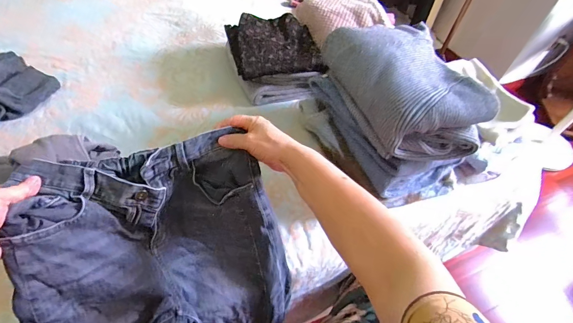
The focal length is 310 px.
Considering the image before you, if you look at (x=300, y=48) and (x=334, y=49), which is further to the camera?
(x=300, y=48)

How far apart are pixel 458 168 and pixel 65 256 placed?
32.67 inches

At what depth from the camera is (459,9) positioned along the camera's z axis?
6.168 ft

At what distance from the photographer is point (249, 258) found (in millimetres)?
565

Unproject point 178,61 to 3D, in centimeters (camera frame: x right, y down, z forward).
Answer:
(-34.1, -31.8, 99.2)

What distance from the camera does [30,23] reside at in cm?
109.8

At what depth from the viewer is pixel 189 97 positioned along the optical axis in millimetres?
891

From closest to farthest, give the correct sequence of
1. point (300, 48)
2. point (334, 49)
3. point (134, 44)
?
point (334, 49) < point (300, 48) < point (134, 44)

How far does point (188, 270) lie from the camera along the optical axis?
55.4cm

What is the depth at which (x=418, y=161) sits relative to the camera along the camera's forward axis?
615 millimetres

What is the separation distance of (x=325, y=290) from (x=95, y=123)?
0.717m

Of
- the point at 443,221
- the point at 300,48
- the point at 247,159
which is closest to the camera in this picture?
the point at 247,159

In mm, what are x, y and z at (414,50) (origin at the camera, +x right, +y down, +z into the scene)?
(259, -224, 634)

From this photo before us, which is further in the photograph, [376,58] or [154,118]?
[154,118]

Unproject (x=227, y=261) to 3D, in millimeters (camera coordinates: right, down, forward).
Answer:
(-106, 180, 563)

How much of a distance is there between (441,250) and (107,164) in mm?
917

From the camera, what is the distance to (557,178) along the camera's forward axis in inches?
71.06

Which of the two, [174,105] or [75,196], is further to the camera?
[174,105]

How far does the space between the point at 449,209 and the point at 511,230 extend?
0.401 m

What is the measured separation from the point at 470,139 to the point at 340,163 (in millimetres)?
257

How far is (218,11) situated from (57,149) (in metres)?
0.826

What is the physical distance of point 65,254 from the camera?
0.400 m

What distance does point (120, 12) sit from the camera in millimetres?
1176
